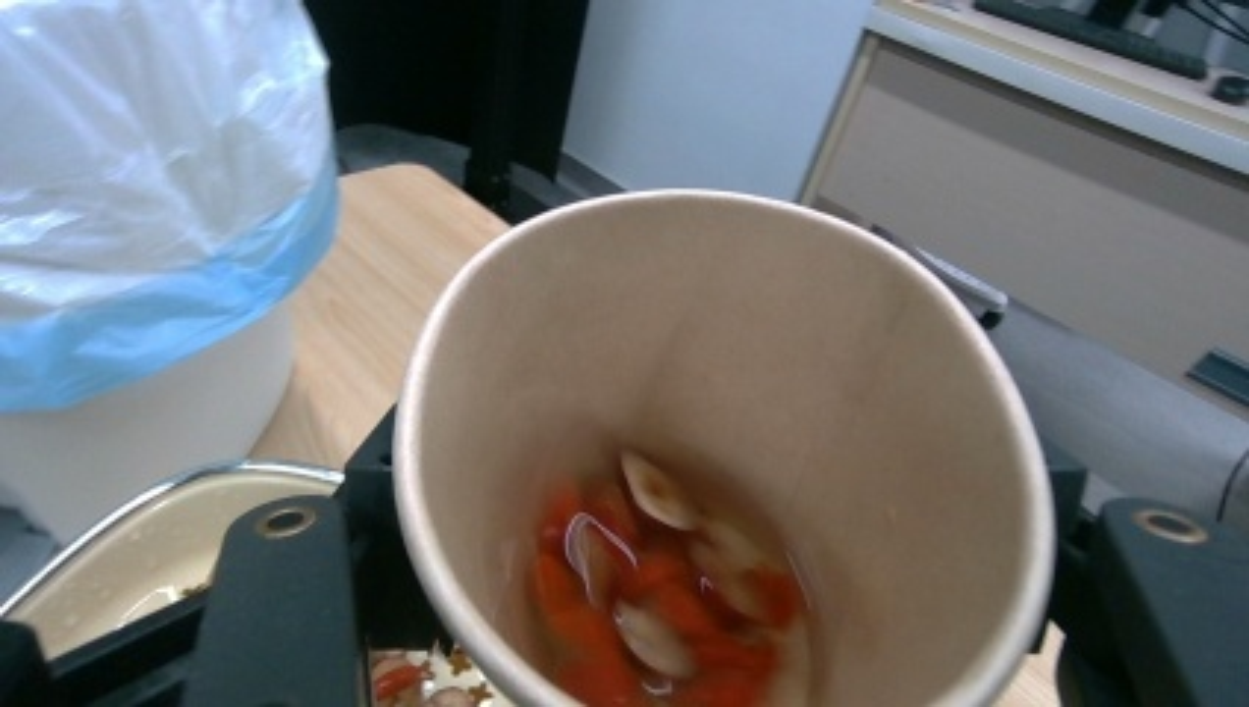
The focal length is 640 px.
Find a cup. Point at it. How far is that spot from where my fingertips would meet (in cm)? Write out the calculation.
Where the fingertips would meet: at (673, 390), depth ≈ 11.2 cm
Cup: at (737, 428), depth ≈ 12.8 cm
Ahead = object depth - fingertip depth = 12.8 - 11.2 = 1.6 cm
Right of the fingertips ≈ 1.4 cm
Down from the fingertips ≈ 0.9 cm
Total distance = √(ahead² + right² + down²) = √(1.6² + 1.4² + 0.9²) = 2.3 cm
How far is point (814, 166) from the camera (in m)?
1.437
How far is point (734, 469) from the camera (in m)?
0.133
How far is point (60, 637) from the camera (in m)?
0.168
